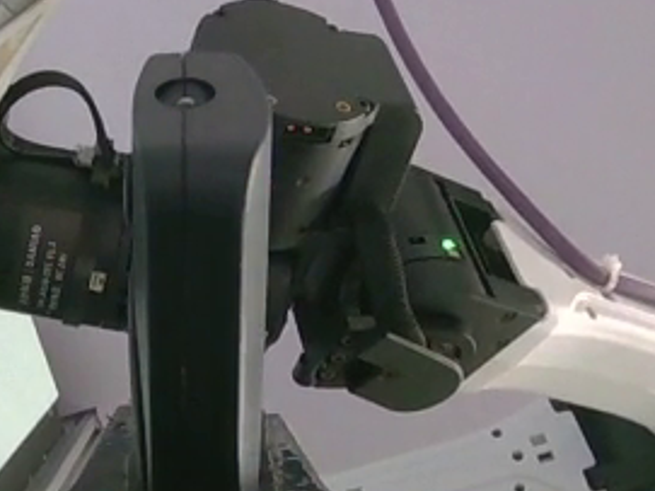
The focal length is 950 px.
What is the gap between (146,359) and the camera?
8.8 cm

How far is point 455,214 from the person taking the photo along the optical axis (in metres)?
0.36

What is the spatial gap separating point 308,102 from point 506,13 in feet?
1.96

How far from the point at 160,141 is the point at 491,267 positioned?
0.29 meters

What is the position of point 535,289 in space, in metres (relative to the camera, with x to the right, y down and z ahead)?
(0.078, 0.017, 0.369)

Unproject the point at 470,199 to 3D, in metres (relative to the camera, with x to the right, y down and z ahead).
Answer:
(0.054, -0.018, 0.378)

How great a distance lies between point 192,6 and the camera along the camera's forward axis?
800 millimetres

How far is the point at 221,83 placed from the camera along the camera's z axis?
0.09 meters

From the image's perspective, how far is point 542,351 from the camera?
386 millimetres

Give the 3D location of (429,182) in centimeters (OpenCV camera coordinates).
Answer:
(3.7, -2.4, 36.7)

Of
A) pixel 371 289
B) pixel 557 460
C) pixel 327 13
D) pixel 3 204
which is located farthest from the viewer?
pixel 327 13

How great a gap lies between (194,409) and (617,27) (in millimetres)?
807

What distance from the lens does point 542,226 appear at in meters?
0.41

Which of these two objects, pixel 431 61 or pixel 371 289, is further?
pixel 431 61

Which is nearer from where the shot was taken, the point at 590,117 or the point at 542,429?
the point at 542,429

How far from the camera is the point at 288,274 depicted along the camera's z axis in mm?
326

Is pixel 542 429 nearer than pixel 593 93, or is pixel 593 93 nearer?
pixel 542 429

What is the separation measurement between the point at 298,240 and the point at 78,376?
0.58m

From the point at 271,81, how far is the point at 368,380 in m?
0.12

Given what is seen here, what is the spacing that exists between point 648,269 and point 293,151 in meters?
0.66

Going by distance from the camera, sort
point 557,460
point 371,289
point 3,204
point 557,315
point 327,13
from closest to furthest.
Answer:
point 3,204
point 371,289
point 557,315
point 557,460
point 327,13

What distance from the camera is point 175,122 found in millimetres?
85

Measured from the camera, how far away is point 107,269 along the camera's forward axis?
30.1 cm
